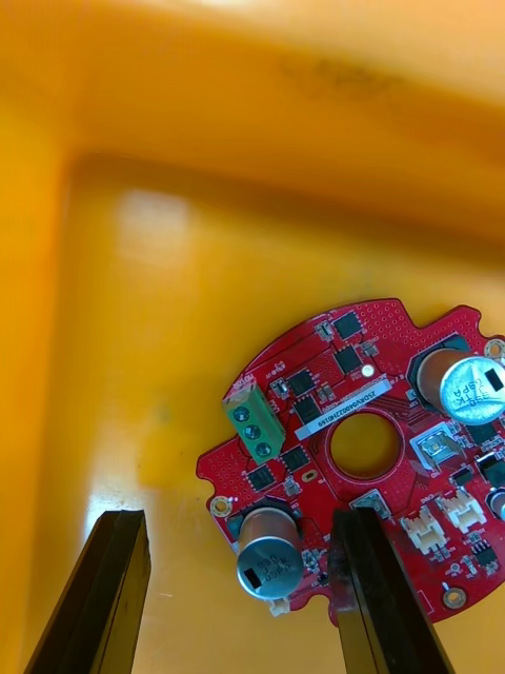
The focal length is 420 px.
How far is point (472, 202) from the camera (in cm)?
10.1
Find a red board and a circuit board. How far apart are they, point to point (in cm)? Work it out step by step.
Red board: at (391, 342), depth ≈ 11.0 cm
Circuit board: at (436, 503), depth ≈ 11.3 cm
Offset in the image plane ≈ 4.6 cm
Depth offset = 11.3 - 11.0 = 0.3 cm
Total distance = √(offset in the image plane² + depth offset²) = √(4.6² + 0.3²) = 4.6 cm
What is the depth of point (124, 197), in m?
0.101
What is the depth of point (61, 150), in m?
0.098
